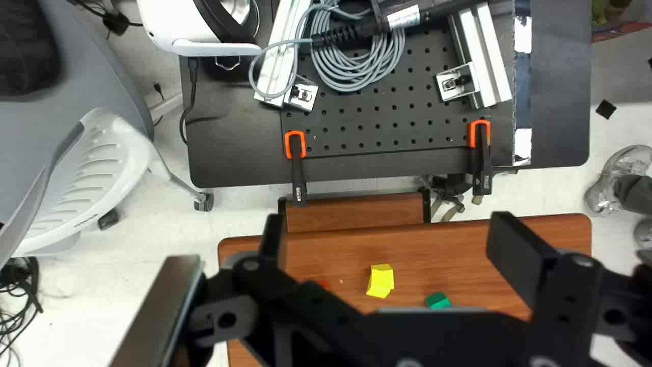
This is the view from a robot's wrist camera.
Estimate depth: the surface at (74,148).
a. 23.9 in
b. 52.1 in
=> a
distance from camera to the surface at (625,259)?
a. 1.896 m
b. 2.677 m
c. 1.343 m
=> c
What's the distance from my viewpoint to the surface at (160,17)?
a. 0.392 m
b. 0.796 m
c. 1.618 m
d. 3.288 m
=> a
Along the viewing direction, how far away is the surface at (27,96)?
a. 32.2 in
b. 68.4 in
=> a
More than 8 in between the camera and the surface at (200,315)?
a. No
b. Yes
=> a
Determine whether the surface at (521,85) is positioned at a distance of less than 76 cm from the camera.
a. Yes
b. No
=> a
